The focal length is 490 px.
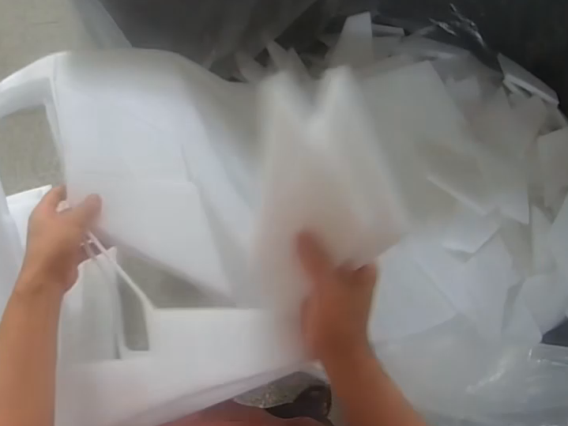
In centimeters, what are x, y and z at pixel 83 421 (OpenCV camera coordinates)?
(-19.9, 21.9, 43.9)

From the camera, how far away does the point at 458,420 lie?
2.261 feet

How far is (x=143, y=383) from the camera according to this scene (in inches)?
17.12

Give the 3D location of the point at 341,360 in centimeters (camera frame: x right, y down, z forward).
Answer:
(5.4, 12.8, 41.3)

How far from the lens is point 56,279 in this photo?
43.8 cm

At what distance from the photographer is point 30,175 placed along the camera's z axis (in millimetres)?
1438

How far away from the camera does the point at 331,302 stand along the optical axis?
1.343ft

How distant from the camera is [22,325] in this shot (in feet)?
1.305

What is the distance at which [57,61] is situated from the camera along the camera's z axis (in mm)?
590

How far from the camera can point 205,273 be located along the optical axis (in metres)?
0.517

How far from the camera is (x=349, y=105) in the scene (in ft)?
1.199
